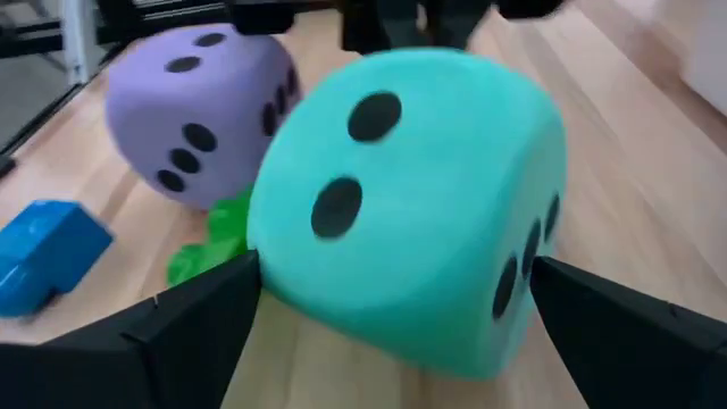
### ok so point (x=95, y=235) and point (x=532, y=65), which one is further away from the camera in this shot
Point (x=532, y=65)

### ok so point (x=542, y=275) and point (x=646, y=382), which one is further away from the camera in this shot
Point (x=542, y=275)

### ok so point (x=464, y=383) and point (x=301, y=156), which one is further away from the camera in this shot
Point (x=464, y=383)

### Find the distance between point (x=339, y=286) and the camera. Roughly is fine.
Approximately 9 centimetres

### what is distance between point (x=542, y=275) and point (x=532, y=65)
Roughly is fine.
Approximately 23 centimetres

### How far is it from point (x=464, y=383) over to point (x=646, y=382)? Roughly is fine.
Approximately 8 centimetres

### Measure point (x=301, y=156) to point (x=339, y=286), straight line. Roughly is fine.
Approximately 4 centimetres

